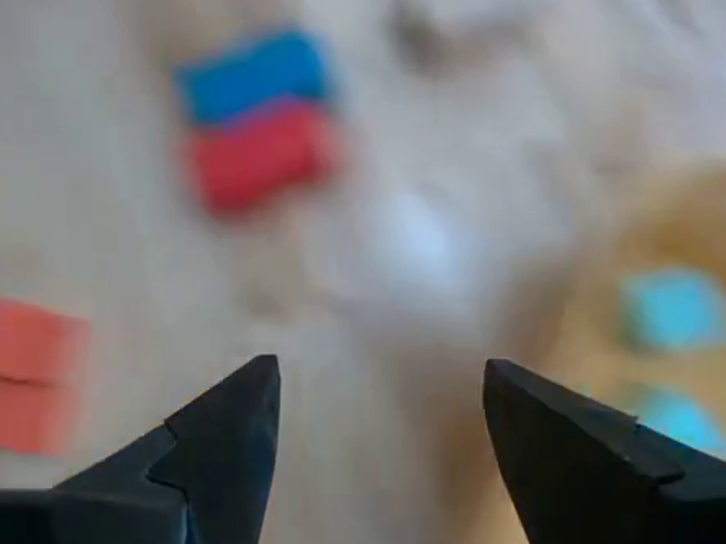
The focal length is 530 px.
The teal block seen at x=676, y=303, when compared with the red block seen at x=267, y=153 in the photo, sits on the right.
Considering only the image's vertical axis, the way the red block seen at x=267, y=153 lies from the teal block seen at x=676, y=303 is up.
